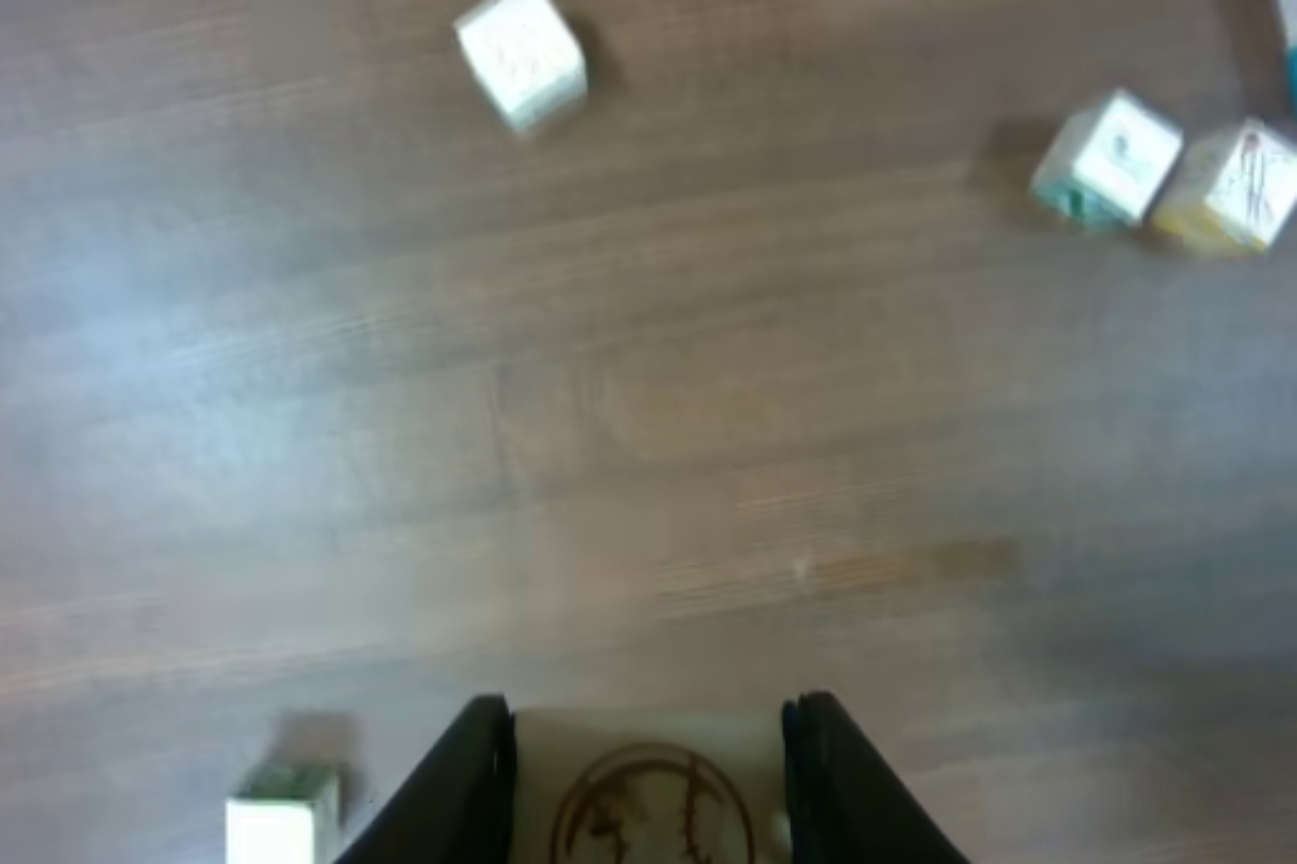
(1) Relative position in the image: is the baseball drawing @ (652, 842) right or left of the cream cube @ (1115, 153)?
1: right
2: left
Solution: 2
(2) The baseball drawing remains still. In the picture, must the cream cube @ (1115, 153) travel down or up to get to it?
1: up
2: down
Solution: 2
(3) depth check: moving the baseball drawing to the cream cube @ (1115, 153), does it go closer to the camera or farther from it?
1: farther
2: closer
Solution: 1
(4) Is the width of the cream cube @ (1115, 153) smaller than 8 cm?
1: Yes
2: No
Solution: 1
